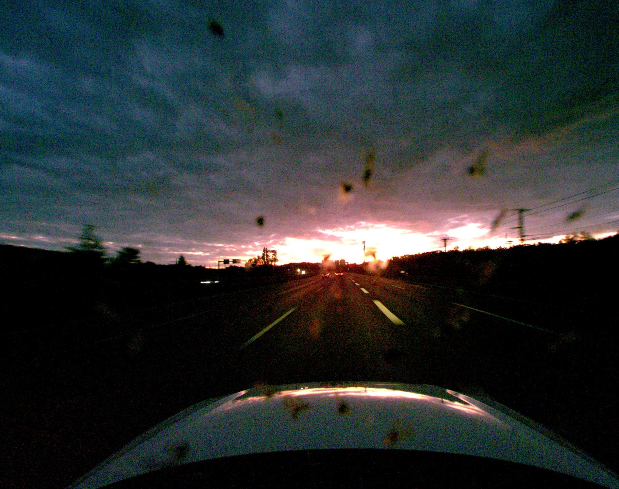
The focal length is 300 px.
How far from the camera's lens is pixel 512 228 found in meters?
48.0

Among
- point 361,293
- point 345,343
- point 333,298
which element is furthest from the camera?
point 361,293

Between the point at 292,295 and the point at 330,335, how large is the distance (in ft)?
46.0

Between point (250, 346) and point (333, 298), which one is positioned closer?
point (250, 346)

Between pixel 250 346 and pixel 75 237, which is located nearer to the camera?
pixel 250 346

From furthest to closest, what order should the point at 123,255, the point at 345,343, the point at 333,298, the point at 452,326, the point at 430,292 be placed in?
the point at 123,255 > the point at 430,292 > the point at 333,298 > the point at 452,326 > the point at 345,343

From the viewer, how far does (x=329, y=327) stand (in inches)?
314

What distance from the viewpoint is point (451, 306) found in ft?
38.7

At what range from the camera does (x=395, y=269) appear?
7673 cm

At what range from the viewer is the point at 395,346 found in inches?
226

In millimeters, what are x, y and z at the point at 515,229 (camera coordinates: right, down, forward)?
(35402, -2703, 48066)

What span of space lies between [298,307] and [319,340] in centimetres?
669

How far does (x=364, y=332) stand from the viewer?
7.21 meters

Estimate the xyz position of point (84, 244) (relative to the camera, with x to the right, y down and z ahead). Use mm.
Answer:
(-32737, 156, 46794)

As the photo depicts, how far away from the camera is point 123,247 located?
185 ft

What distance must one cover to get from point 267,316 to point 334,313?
2.46m

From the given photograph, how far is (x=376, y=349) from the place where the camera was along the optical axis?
5.61 m

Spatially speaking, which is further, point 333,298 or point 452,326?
point 333,298

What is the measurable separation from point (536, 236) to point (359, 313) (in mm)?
51840

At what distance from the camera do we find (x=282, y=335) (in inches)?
286

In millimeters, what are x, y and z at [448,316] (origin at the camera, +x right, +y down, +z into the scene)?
(4639, 2346, 9344)

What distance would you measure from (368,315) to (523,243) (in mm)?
50570

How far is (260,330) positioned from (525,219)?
55.3 metres
